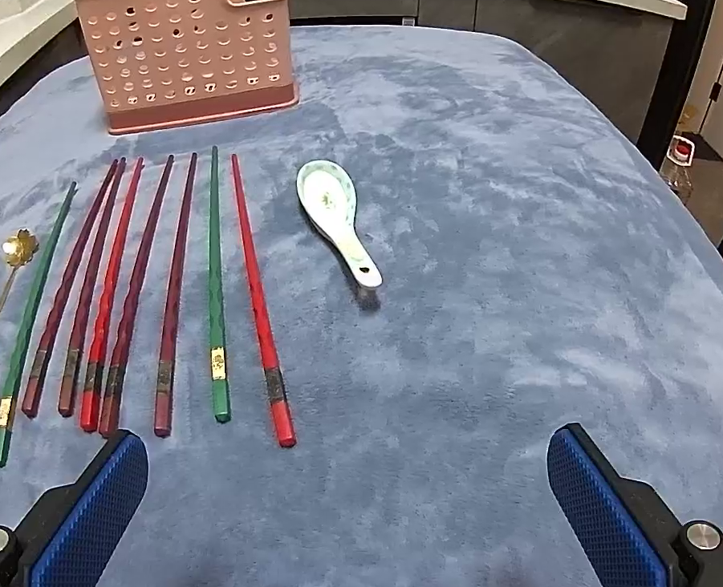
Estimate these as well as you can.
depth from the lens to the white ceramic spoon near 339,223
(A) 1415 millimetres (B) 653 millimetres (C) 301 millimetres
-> C
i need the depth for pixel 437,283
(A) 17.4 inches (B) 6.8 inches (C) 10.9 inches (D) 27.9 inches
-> C
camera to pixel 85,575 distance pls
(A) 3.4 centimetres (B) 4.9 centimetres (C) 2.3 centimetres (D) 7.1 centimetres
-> D
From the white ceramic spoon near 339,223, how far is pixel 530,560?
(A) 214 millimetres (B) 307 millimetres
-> A
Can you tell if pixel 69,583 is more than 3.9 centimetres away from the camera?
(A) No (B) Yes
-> B
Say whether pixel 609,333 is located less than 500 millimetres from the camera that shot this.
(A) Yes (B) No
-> A
